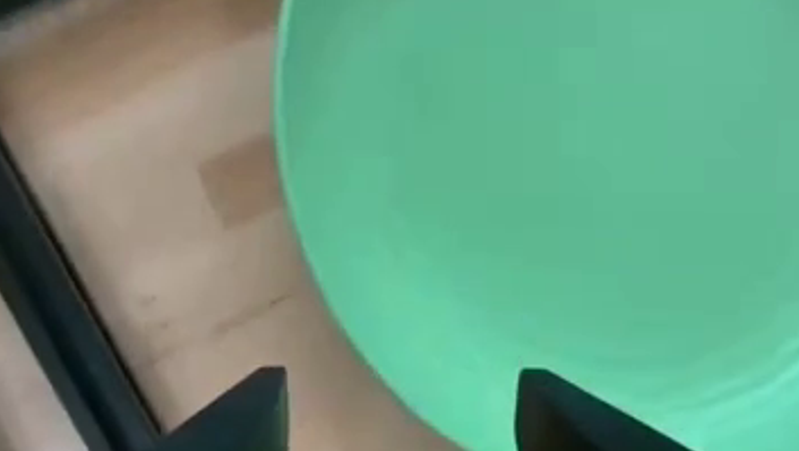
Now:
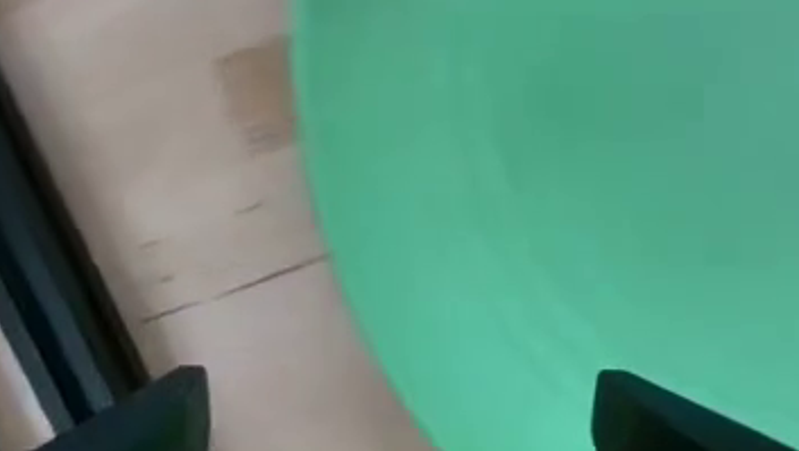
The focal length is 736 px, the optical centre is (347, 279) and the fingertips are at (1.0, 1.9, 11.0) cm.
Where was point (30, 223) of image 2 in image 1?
[65, 290]
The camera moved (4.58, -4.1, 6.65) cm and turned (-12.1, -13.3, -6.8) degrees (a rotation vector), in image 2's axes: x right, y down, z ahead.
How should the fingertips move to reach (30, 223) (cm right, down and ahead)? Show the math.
Same point in image 1: (65, 290)
Lens distortion: small
Without the rotation = (65, 290) rotated by (12.1, 13.3, 6.8) degrees = (254, 114)
Parallax in x = 254 - 30 = 224 px
Pixels from centre = 254 - 347 = -93 px
Depth = (focal length * move right - pixels from centre * move ahead) / parallax = (736 * 4.58 - (-93) * 6.65) / 224 = (3370.88 - (-618.45)) / 224 = 3989.33 / 224 = 17.8 cm
Right of the camera = (x - centre x) * depth / focal length = (30 - 347) * 17.8 / 736 = -7.7 cm
Down from the camera = (y - centre y) * depth / focal length = (223 - 279) * 17.8 / 736 = -1.4 cm
From the fingertips = (right, down, depth) - fingertips = (-7.7, -1.4, 17.8) - (1.0, 1.9, 11.0) = (-8.7, -3.3, 6.8) cm
Between the fingers? no
